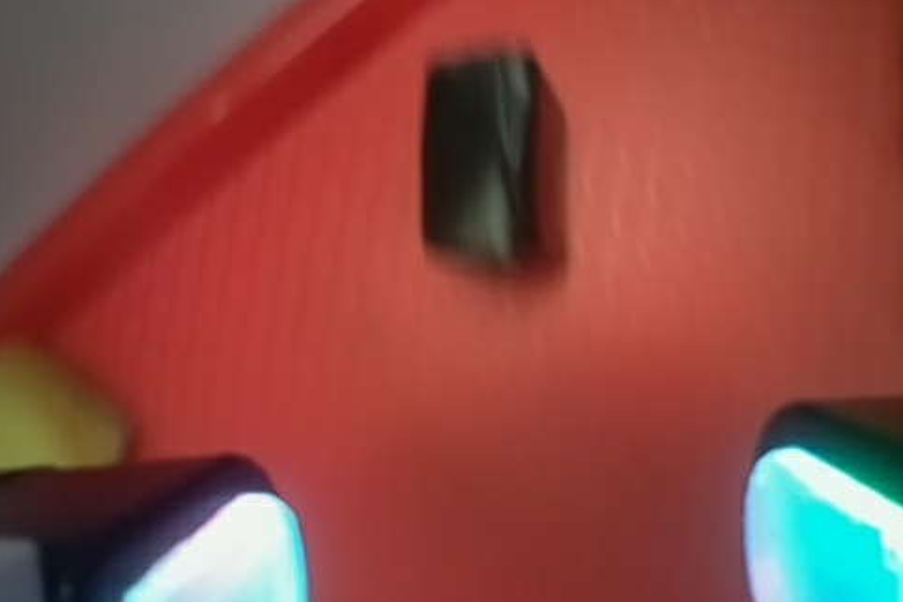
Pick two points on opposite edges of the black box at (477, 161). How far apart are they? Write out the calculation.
Physical size ≈ 2.1 cm
Opposite edges: (423, 161), (535, 161)
Size in the image = 535 - 423 = 112 px
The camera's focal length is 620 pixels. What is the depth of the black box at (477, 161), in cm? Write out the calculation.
Depth = focal length × physical size / size in the image = 620 × 2.1 / 112 = 11.6 cm
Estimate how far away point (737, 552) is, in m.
0.149
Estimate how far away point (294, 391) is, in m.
0.161
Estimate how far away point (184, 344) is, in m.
0.165
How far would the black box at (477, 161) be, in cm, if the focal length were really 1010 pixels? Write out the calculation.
Depth = focal length × physical size / size in the image = 1010 × 2.1 / 112 = 18.9 cm
